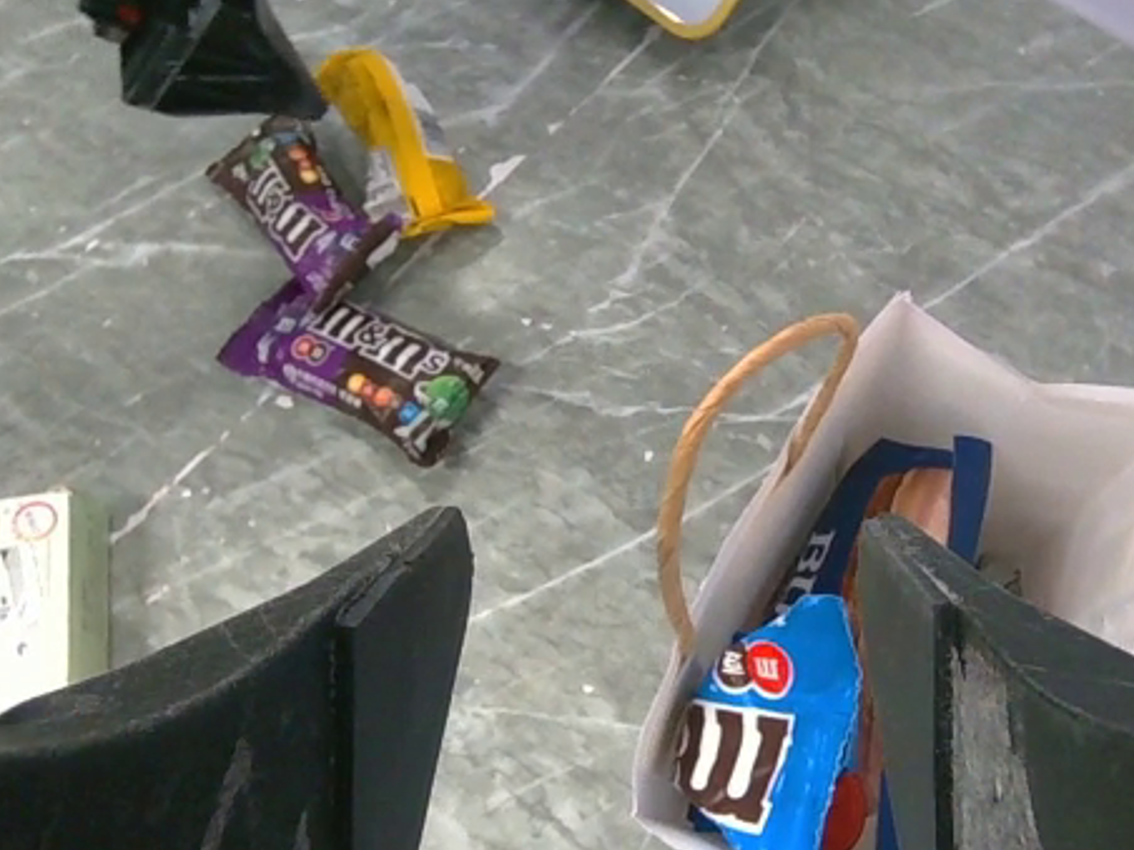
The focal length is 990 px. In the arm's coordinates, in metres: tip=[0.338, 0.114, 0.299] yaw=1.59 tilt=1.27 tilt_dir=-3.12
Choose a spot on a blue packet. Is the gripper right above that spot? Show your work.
Blue packet: at (768, 723)
Where the gripper would land: (689, 600)
Error right in the image ≈ 0.018 m
Error up in the image ≈ -0.021 m
Image right, in the arm's axes = (cos(yaw), sin(yaw)) = (cos(1.59), sin(1.59)) = (-0.019, 1.000)
Image up, in the arm's axes = (-sin(yaw), cos(yaw)) = (-1.000, -0.019)
Move = error right · image right + error up · image up = 0.018 · (-0.019, 1.000) + (-0.021) · (-1.000, -0.019) = (0.021, 0.018) m
Target = tip + move = (0.338, 0.114) + (0.021, 0.018) = (0.359, 0.132) m
Distance to move = √(0.021² + 0.018²) = 0.028 m
Lined up (within 0.02 m)? 0.028 ≥ 0.02, so no
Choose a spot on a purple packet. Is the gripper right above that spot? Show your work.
Purple packet: at (327, 241)
Where the gripper would land: (689, 600)
Error right in the image ≈ -0.177 m
Error up in the image ≈ 0.208 m
Image right, in the arm's axes = (cos(yaw), sin(yaw)) = (cos(1.59), sin(1.59)) = (-0.019, 1.000)
Image up, in the arm's axes = (-sin(yaw), cos(yaw)) = (-1.000, -0.019)
Move = error right · image right + error up · image up = -0.177 · (-0.019, 1.000) + 0.208 · (-1.000, -0.019) = (-0.205, -0.181) m
Target = tip + move = (0.338, 0.114) + (-0.205, -0.181) = (0.133, -0.067) m
Distance to move = √((-0.205)² + (-0.181)²) = 0.273 m
Lined up (within 0.02 m)? 0.273 ≥ 0.02, so no
